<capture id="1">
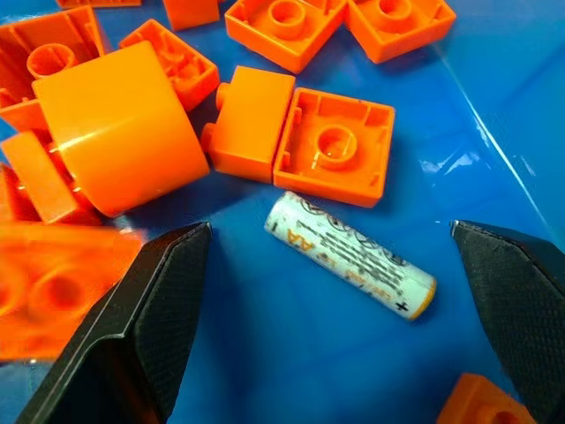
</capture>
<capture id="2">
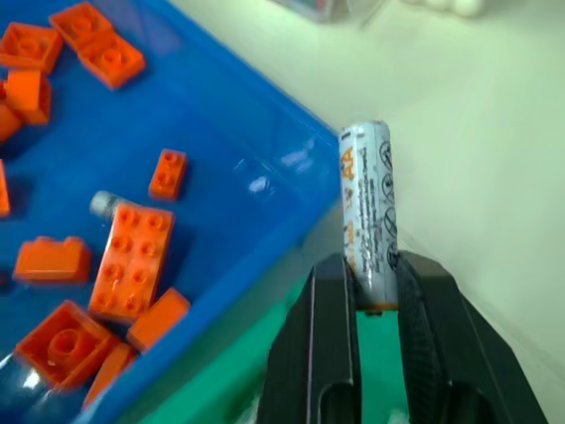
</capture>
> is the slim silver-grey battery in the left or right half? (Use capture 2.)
right
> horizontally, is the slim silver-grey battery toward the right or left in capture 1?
right
